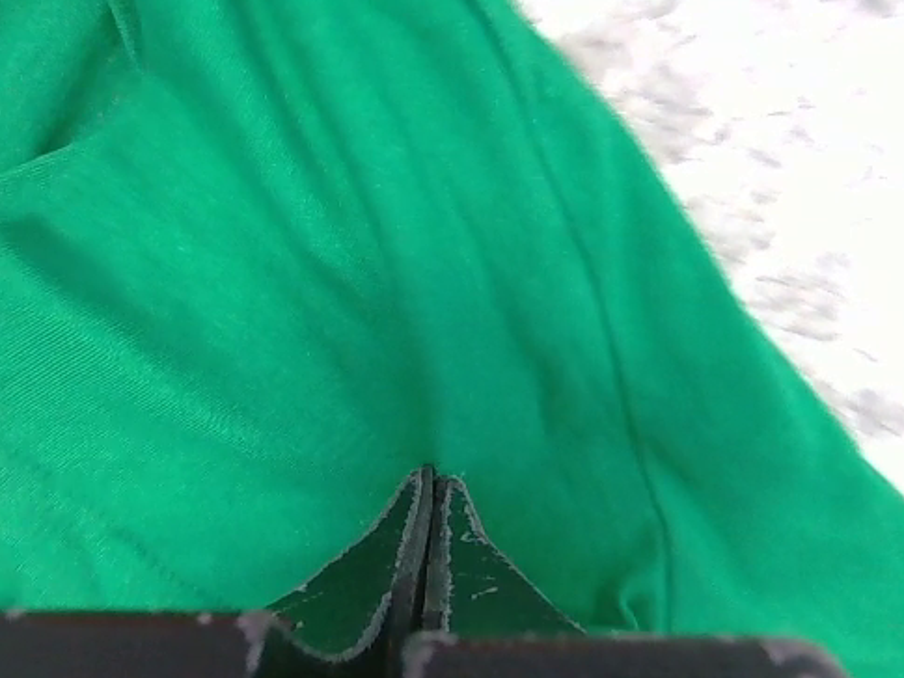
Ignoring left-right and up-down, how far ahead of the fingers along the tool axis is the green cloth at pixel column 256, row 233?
4.9 cm.
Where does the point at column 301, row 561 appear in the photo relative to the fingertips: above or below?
Below.
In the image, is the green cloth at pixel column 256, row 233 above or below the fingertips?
Above.
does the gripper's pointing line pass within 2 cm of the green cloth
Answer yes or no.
No.
